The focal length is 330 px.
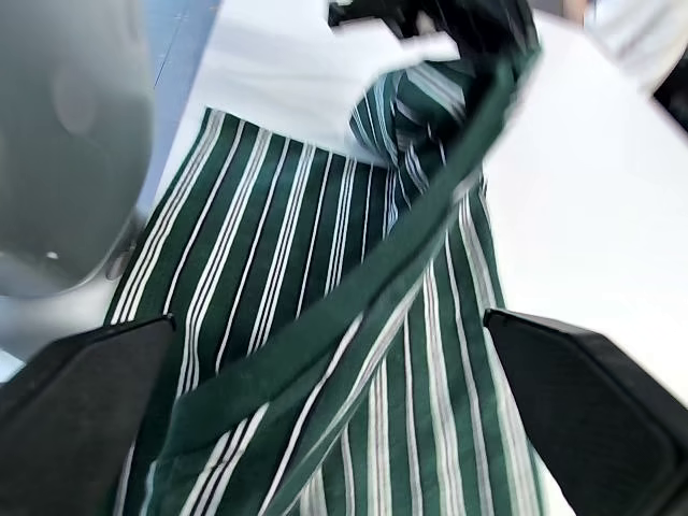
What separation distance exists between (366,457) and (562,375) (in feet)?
0.39

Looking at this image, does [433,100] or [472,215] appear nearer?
[433,100]

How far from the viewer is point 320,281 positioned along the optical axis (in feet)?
0.67

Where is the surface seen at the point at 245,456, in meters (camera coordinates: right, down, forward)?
(-0.037, 0.068, 0.127)

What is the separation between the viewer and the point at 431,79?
0.608 ft

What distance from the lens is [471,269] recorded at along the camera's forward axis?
245 mm

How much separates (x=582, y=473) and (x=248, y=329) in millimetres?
152

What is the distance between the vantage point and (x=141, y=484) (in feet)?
0.42

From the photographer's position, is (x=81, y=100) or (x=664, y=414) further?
(x=81, y=100)

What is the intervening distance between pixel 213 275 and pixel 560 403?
0.17 metres

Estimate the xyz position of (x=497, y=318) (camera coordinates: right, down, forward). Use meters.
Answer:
(0.044, 0.010, 0.092)

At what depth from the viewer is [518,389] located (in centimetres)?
8.2

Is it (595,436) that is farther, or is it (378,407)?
(378,407)

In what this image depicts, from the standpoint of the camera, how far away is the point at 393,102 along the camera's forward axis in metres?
0.20

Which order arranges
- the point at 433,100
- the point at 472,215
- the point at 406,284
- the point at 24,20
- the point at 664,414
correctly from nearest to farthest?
1. the point at 664,414
2. the point at 24,20
3. the point at 406,284
4. the point at 433,100
5. the point at 472,215

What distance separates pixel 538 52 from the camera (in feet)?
0.51

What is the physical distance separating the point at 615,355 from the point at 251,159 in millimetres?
243

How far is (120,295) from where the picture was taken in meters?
0.17

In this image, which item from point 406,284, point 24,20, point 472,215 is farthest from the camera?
point 472,215

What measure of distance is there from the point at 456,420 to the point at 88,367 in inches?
6.88

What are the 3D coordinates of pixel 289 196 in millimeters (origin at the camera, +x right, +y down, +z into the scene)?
(-37, -62, 235)

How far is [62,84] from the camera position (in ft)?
0.32

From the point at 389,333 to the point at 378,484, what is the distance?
7.5 centimetres
